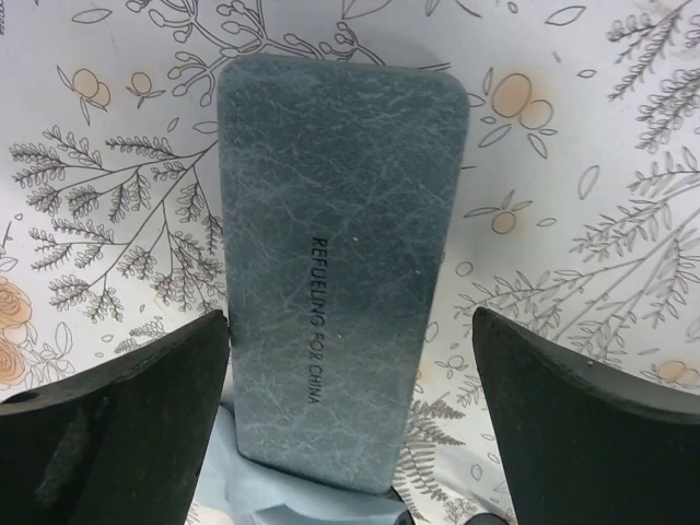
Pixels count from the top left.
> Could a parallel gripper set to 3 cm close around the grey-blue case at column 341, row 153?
No
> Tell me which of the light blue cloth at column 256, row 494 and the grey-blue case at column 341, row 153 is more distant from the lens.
The light blue cloth is further away.
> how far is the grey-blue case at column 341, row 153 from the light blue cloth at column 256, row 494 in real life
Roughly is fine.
Estimated: 14 cm.
